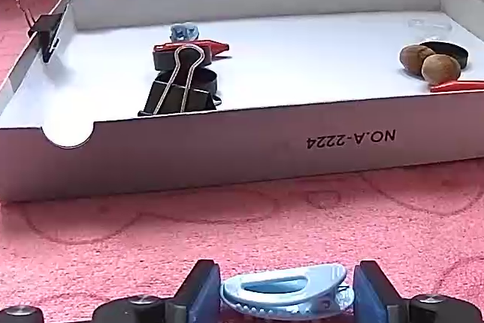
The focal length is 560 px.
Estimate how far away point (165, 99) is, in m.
0.263
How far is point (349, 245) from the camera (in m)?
0.195
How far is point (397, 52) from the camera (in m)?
0.357
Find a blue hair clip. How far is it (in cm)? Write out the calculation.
Pixel: (316, 291)
Endpoints: (283, 270), (290, 320)
Size in the image = sqrt((290 - 283)^2 + (320 - 270)^2) = 50 px
Physical size ≈ 1.5 cm
Depth = focal length * physical size / size in the image = 560 * 1.5 / 50 = 16.8 cm
